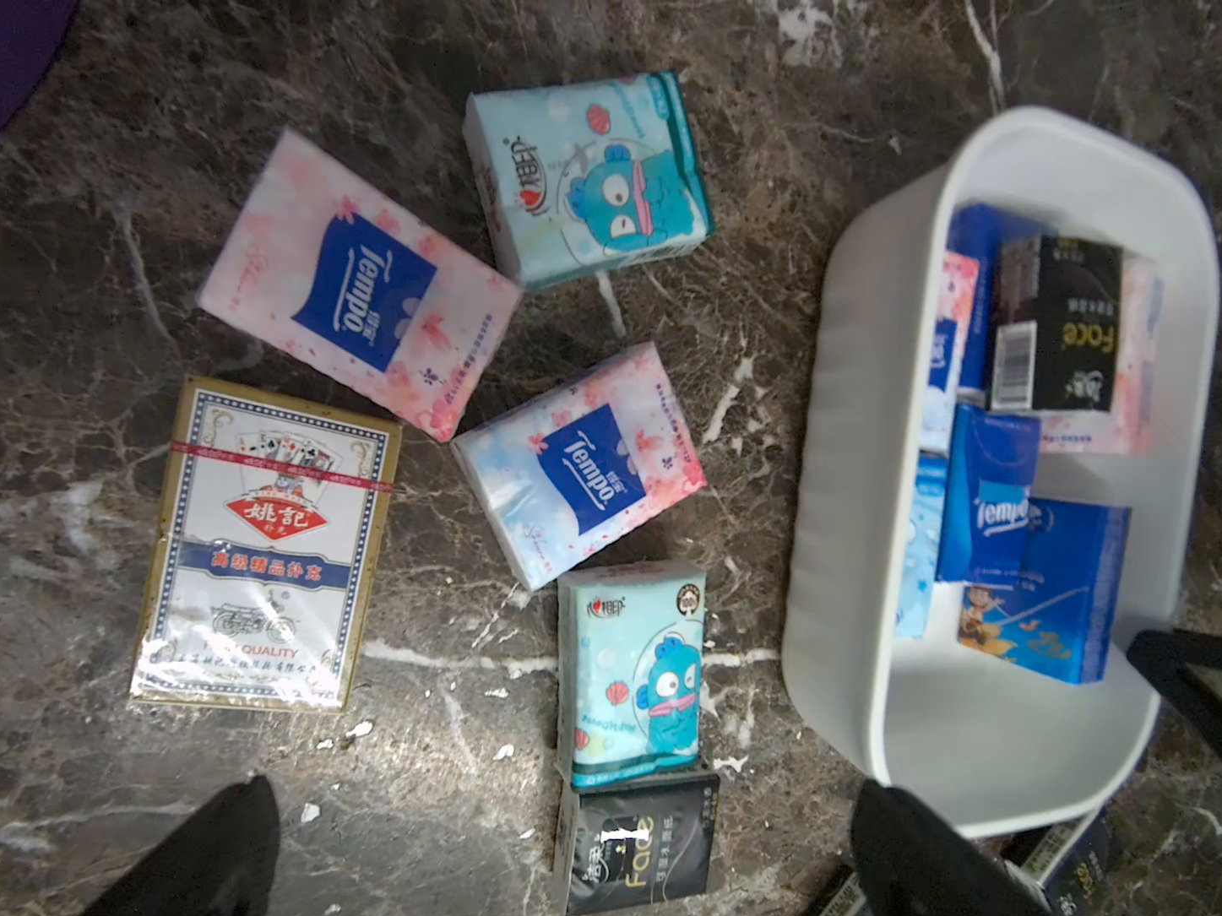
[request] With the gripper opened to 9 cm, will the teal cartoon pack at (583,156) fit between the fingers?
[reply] Yes
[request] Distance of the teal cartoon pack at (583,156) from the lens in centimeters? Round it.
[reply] 18 cm
